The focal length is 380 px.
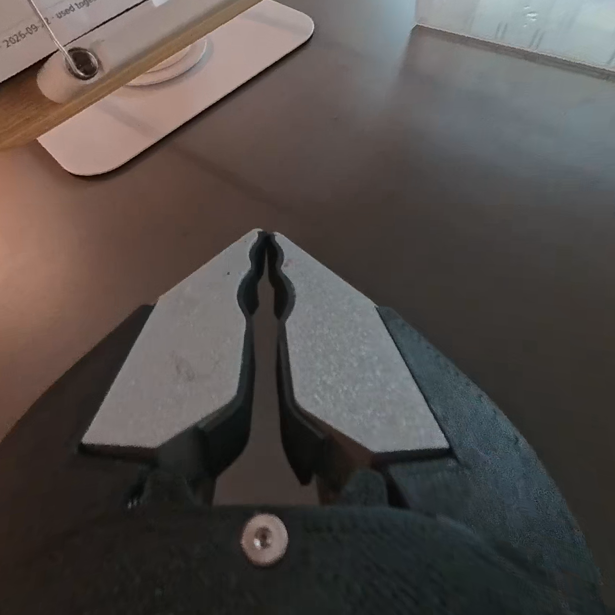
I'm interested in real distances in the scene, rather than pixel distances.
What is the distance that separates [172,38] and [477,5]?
0.717ft

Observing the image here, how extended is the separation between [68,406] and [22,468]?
0.47 inches

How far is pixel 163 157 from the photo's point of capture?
0.236m

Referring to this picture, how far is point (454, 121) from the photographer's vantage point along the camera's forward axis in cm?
24.1

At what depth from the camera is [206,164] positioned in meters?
0.233

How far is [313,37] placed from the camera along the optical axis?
28.6 centimetres

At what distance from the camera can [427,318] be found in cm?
18.7

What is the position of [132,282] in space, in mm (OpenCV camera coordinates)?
(-96, -15, 198)

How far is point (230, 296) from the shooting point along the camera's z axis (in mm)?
97

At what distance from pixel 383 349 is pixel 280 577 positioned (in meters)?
0.048

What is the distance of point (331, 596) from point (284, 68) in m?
0.309

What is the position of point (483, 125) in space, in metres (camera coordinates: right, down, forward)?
(0.106, -0.114, 0.238)

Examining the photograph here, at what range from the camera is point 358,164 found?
0.749 ft

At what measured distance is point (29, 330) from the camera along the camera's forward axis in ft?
0.613

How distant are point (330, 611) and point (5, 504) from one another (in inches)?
1.88

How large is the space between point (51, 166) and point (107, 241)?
0.283 ft

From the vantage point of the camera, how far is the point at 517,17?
0.819ft

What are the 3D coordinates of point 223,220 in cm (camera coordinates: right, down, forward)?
(-5.0, -5.2, 21.4)
